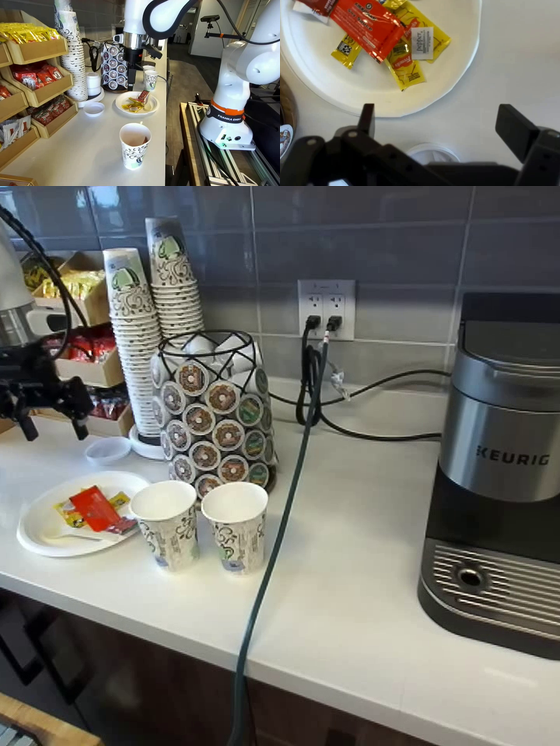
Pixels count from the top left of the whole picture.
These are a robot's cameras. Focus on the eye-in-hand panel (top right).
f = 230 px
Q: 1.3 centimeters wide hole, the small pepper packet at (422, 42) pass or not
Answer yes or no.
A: no
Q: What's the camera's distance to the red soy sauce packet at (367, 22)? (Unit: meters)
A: The camera is 0.24 meters from the red soy sauce packet at (367, 22).
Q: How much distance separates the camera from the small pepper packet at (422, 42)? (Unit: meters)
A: Roughly 0.26 meters from the viewpoint.
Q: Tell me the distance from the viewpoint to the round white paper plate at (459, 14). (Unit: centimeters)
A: I'd say 25 centimeters.
